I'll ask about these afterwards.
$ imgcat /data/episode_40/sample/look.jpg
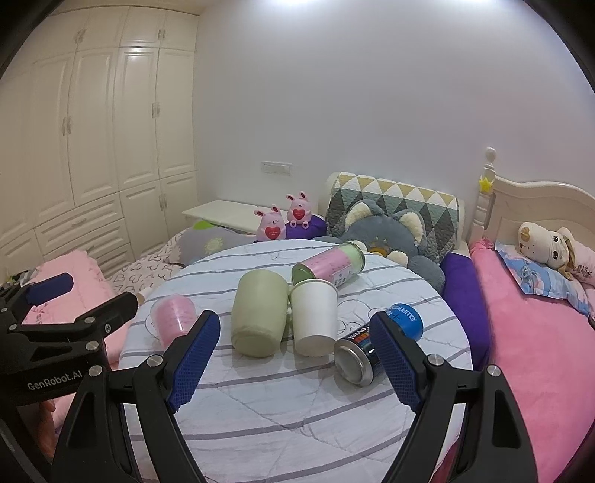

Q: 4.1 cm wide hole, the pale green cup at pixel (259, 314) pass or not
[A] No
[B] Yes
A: A
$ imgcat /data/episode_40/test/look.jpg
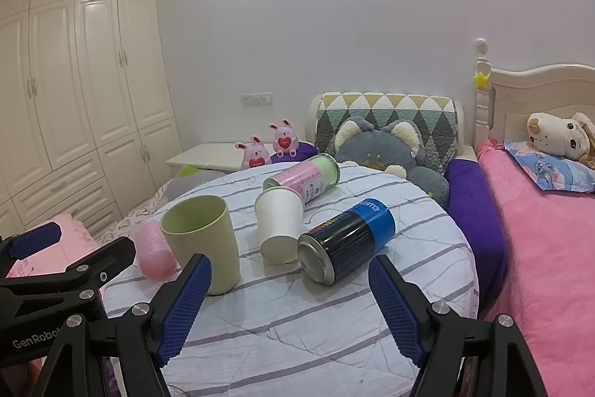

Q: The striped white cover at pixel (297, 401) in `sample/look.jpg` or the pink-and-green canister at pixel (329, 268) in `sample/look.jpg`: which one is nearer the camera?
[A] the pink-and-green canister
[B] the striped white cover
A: B
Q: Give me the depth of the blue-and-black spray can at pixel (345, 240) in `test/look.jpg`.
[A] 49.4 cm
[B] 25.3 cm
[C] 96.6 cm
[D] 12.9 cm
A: B
